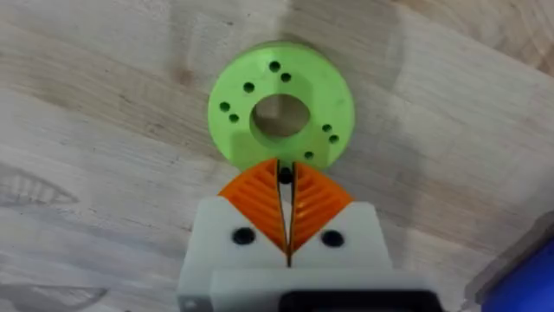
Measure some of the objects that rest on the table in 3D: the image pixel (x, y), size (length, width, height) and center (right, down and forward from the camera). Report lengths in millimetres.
- green ring disc: [299, 71], [86, 74, 25], [2, -31, 192] mm

